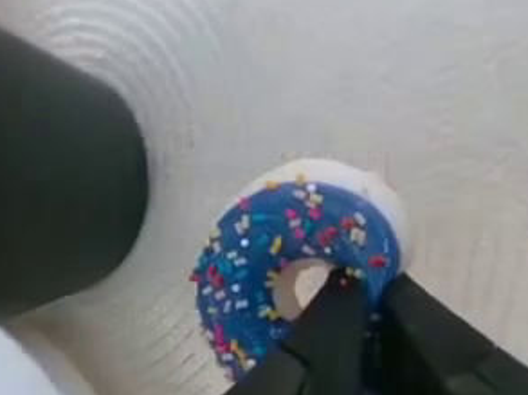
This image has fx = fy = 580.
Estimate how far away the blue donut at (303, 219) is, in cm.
11.2
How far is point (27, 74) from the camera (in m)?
0.160
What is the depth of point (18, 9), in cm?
23.7
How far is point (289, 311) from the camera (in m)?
0.111
